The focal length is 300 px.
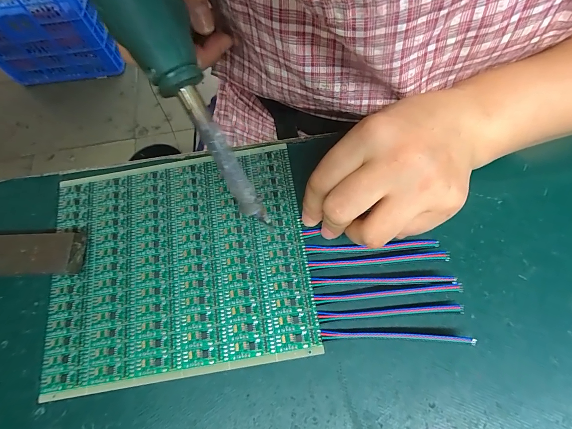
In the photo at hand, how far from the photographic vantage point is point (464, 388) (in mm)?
190

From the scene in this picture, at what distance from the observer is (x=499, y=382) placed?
0.626 feet

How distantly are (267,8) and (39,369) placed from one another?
286mm

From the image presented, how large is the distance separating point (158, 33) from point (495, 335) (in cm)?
27.4

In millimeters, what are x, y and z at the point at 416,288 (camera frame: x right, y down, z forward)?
(90, 51, 206)

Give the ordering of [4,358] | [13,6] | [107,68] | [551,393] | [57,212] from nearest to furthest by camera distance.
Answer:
[551,393] < [4,358] < [57,212] < [13,6] < [107,68]

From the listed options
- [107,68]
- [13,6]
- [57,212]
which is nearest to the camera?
[57,212]

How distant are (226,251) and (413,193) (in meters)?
0.137

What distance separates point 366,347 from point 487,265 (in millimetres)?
105

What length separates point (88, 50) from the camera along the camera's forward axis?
125.2 centimetres

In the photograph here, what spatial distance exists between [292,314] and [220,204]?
0.101 metres

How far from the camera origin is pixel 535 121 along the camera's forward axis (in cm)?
18.8

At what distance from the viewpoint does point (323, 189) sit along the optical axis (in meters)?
0.182

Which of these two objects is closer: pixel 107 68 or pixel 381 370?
pixel 381 370

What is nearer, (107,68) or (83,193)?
(83,193)

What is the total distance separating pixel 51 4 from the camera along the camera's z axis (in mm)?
1086

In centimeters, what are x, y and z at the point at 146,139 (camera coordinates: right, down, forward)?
(-57.9, -31.3, 123.9)

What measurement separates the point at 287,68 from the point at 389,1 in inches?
3.57

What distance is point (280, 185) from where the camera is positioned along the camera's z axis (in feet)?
0.790

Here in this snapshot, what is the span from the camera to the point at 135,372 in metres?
0.201

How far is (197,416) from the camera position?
0.629 feet

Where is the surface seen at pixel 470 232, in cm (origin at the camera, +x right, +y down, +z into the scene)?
(13.8, 1.3, 22.2)

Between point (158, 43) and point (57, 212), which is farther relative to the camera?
point (57, 212)
